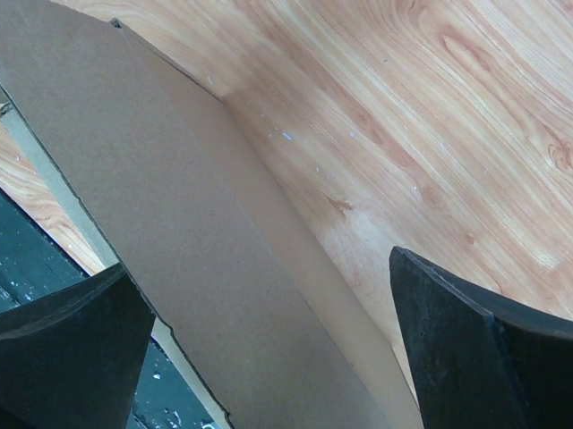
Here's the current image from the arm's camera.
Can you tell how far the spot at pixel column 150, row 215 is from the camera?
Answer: 10.5 cm.
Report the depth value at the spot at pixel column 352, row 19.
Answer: 30.9 cm.
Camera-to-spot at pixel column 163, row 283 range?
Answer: 9.9 cm.
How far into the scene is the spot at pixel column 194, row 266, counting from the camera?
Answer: 11.0 cm.
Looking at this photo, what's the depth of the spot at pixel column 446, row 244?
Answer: 32.7 cm.
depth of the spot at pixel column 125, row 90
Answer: 11.9 cm.
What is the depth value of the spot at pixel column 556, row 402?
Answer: 6.3 cm.
